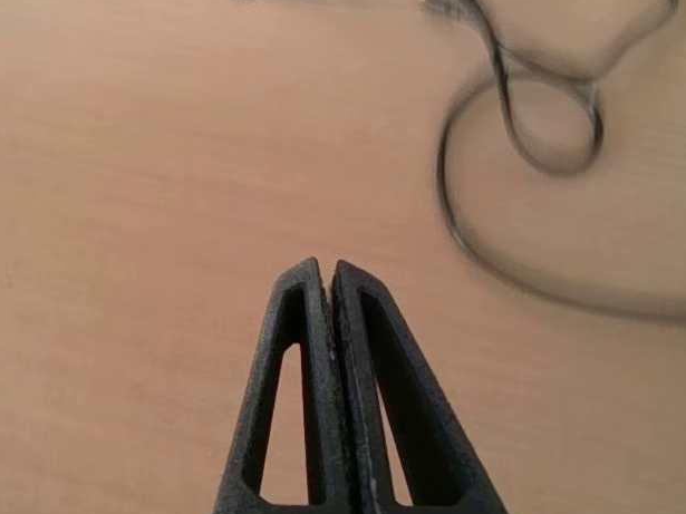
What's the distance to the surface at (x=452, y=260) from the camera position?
Maybe 12.3 in.
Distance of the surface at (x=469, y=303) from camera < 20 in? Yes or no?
yes
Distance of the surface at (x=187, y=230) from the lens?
Looks like 12.1 in.
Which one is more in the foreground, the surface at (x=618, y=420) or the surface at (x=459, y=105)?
The surface at (x=618, y=420) is in front.
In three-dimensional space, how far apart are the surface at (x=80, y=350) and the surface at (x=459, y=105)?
My estimate is 8.2 in.
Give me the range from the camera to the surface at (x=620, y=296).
Somewhere near 12.3 in.
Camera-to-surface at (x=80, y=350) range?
The camera is 10.8 in from the surface at (x=80, y=350).
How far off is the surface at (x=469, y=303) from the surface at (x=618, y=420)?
Just about 2.8 in.
